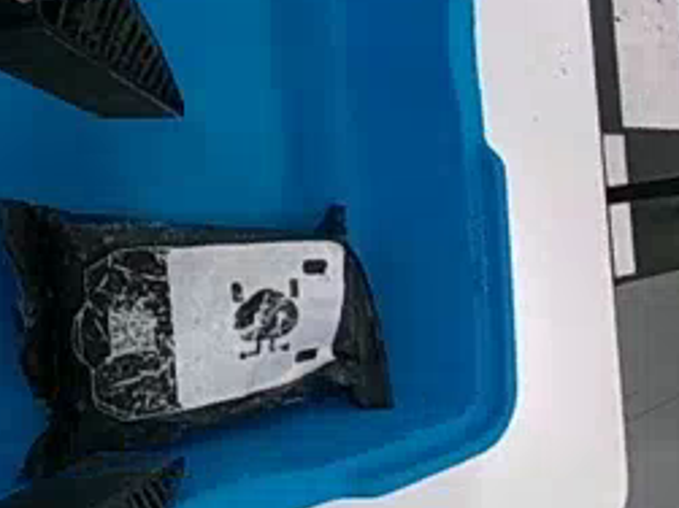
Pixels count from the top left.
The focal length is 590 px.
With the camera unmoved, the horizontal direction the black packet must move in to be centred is right.
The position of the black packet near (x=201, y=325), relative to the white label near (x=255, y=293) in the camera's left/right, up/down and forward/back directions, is 16 millimeters left, 11 millimeters down and 10 millimeters back.
